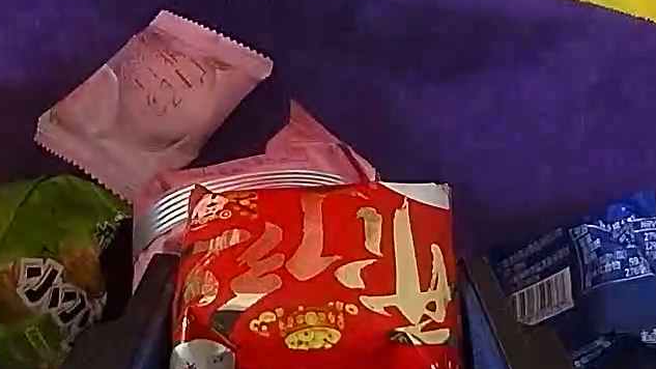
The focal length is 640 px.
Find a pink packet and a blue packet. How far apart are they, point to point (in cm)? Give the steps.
Pink packet: at (152, 98), depth ≈ 20.7 cm
Blue packet: at (608, 285), depth ≈ 14.8 cm
Gap in the image plane ≈ 13.8 cm
Depth gap = 20.7 − 14.8 = 5.9 cm
Straight-line distance = √(gap in the image plane² + depth gap²) = √(13.8² + 5.9²) = 15.0 cm
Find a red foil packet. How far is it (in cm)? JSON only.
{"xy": [318, 295], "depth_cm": 9.6}
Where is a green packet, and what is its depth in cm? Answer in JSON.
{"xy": [28, 275], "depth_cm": 14.7}
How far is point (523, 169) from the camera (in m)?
0.198
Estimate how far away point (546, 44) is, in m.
0.200
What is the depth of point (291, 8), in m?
0.220
